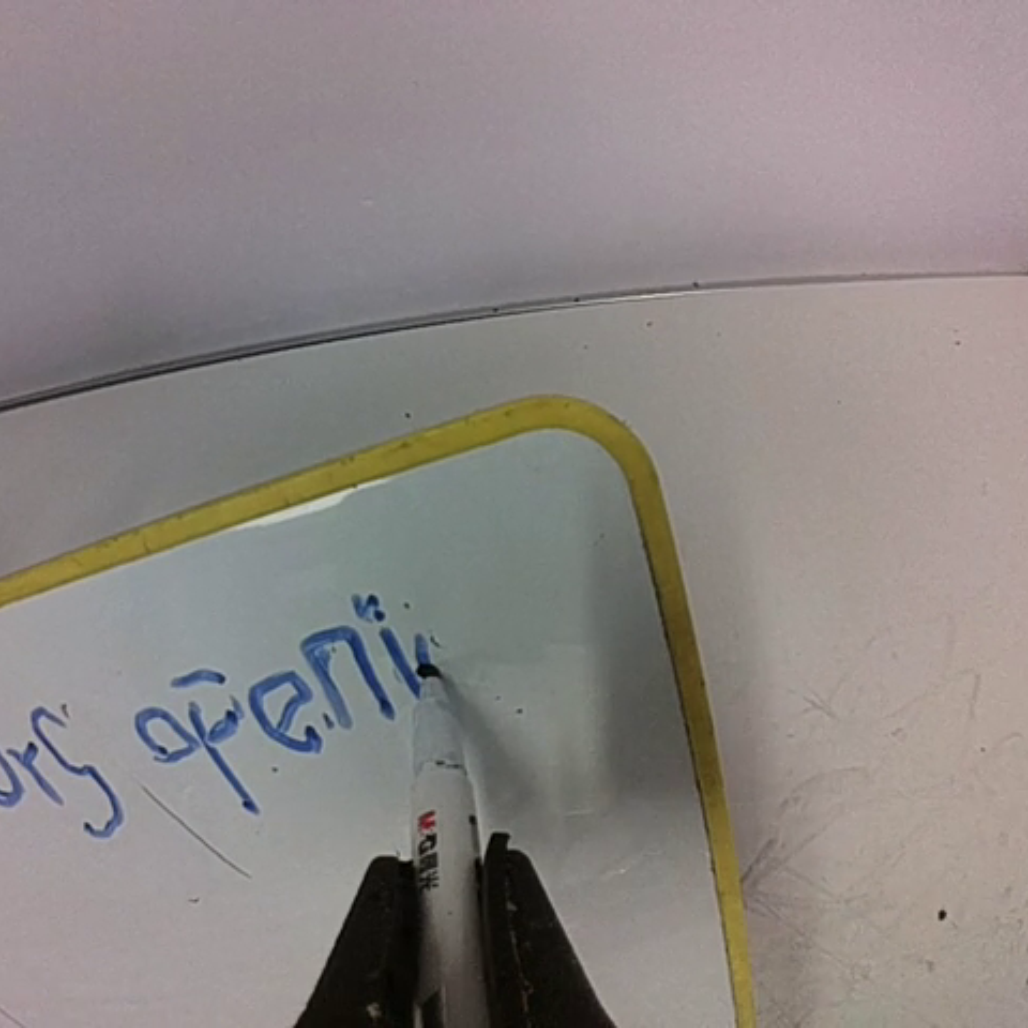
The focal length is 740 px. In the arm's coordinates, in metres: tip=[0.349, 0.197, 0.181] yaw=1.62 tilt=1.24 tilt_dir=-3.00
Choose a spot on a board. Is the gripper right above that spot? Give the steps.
Board: at (568, 538)
Where the gripper would land: (593, 1008)
Gap right in the image: about 0.020 m (as if seen from straight overhead; perspective puts the point's pixel left of the landing spot)
Gap up in the image: about 0.063 m
Image right, in the arm's axes = (cos(yaw), sin(yaw)) = (cos(1.62), sin(1.62)) = (-0.049, 0.999)
Image up, in the arm's axes = (-sin(yaw), cos(yaw)) = (-0.999, -0.049)
Move = gap right * image right + gap up * image up = 0.020 * (-0.049, 0.999) + 0.063 * (-0.999, -0.049) = (-0.064, 0.017) m
Goal = tip + move = (0.349, 0.197) + (-0.064, 0.017) = (0.285, 0.214) m
Length of the move = sqrt((-0.064)^2 + 0.017^2) = 0.066 m
Lined up (within 0.02 m)? 0.066 >= 0.02, so no
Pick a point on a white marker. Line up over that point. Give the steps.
White marker: at (444, 804)
Where the gripper would land: (593, 1008)
Gap right in the image: about -0.002 m
Gap up in the image: about 0.013 m
Image right, in the arm's axes = (cos(yaw), sin(yaw)) = (cos(1.62), sin(1.62)) = (-0.049, 0.999)
Image up, in the arm's axes = (-sin(yaw), cos(yaw)) = (-0.999, -0.049)
Move = gap right * image right + gap up * image up = -0.002 * (-0.049, 0.999) + 0.013 * (-0.999, -0.049) = (-0.013, -0.003) m
Goal = tip + move = (0.349, 0.197) + (-0.013, -0.003) = (0.336, 0.194) m
Length of the move = sqrt((-0.013)^2 + (-0.003)^2) = 0.013 m
Lined up before moving (within 0.02 m)? 0.013 < 0.02, so yes
